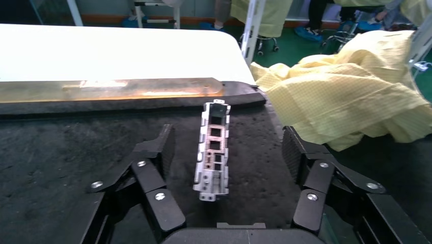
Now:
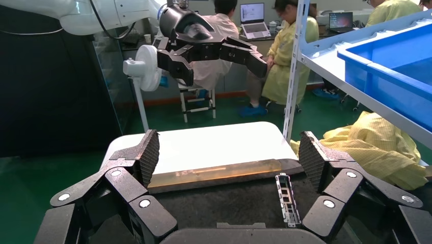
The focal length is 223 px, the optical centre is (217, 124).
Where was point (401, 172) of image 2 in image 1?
[404, 116]
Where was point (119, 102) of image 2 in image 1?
[50, 8]
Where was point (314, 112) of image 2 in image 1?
[292, 52]
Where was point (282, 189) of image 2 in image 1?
[214, 127]
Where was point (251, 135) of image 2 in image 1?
[192, 45]
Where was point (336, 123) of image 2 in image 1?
hidden
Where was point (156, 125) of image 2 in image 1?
hidden
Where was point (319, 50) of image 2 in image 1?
out of view
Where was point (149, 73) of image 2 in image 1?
out of view
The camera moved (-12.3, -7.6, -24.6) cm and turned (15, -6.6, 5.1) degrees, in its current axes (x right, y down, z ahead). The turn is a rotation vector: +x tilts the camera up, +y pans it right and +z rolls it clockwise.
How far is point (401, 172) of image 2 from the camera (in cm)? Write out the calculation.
In image 1: (404, 116)
Lens distortion: small
Without the rotation = (404, 116) rotated by (-15, 6.6, -5.1) degrees = (457, 157)
Shift in x = 457 - 401 = 56 px
Pixels from centre = 457 - 217 = 240 px
Depth = (focal length · move right - pixels from centre · move ahead) / shift = (223 · (-12.3) - 240 · (-24.6)) / 56 = (-2742.9 - (-5904)) / 56 = 3161.1 / 56 = 56.4 cm
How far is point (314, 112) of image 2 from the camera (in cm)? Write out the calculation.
In image 1: (292, 52)
Lens distortion: small
Without the rotation = (292, 52) rotated by (-15, 6.6, -5.1) degrees = (313, 104)
Shift in y = 104 - 112 = -8 px, too small to triangulate
Estimated depth ≈ 252.9 cm
